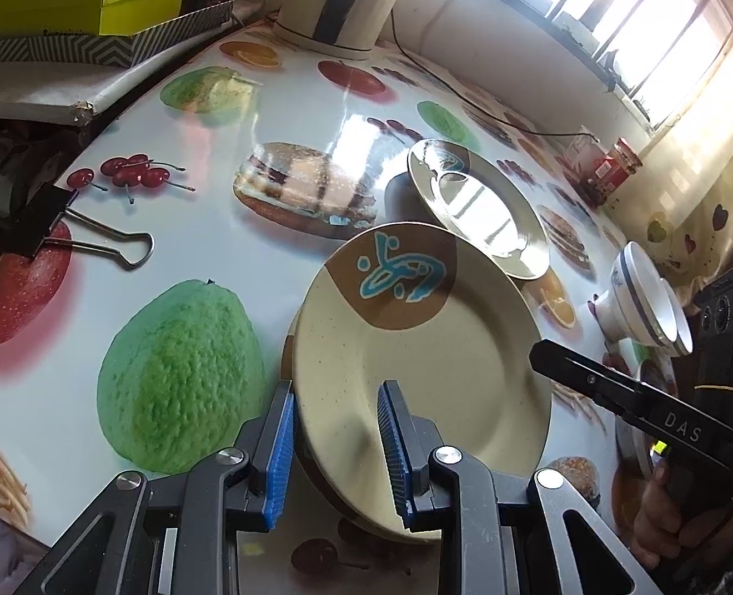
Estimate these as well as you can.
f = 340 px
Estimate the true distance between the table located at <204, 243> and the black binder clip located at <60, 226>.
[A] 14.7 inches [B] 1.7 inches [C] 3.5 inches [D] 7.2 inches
C

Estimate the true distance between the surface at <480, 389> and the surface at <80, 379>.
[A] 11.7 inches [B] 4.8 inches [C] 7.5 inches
C

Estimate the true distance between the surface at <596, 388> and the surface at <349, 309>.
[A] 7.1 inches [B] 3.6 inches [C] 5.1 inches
C

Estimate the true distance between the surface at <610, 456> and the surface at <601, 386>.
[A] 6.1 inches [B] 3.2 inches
A

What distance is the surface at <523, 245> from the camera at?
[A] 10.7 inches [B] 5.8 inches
A

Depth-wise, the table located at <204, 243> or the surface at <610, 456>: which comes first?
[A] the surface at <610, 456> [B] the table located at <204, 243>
B

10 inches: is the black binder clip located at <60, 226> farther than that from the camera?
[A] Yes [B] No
B

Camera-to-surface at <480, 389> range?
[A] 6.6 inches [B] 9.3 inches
A

